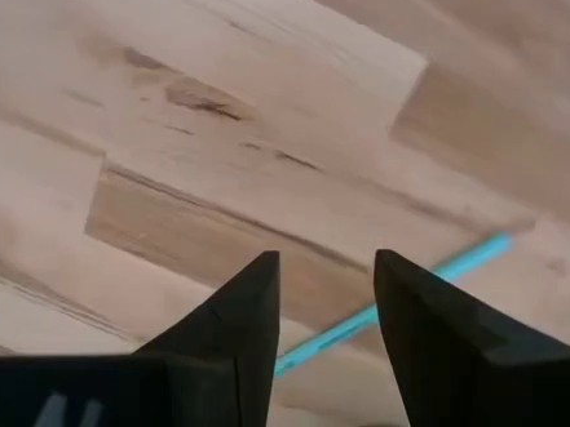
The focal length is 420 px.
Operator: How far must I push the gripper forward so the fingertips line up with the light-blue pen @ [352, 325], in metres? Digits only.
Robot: 0.080
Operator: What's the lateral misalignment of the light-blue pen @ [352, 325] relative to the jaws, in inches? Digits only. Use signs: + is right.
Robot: 0.8
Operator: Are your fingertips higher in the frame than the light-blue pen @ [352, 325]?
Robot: yes
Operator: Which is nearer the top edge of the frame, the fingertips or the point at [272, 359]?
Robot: the fingertips
